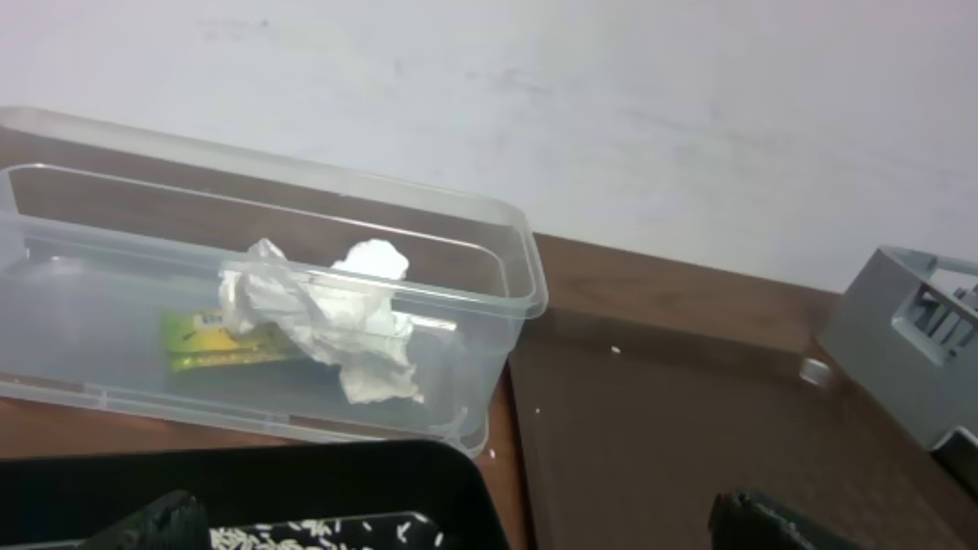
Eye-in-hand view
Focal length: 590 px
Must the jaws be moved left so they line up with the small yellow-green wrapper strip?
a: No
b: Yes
b
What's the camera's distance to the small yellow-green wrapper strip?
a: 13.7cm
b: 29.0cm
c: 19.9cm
b
